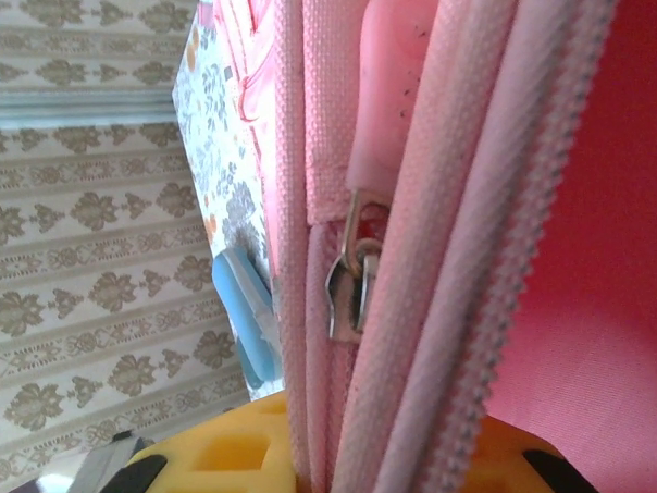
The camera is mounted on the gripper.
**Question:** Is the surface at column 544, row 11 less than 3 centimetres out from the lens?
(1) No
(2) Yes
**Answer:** 1

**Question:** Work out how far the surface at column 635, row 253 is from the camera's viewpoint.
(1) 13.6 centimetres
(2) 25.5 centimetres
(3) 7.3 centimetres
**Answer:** 1

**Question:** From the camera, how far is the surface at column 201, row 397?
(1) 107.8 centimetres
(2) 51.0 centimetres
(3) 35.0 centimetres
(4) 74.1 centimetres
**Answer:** 4

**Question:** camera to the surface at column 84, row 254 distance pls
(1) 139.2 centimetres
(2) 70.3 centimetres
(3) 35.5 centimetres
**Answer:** 2

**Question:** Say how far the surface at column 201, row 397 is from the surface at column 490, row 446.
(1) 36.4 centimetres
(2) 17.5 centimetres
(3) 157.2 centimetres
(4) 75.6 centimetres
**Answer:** 4

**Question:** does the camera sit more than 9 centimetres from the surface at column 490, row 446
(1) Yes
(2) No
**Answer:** 2

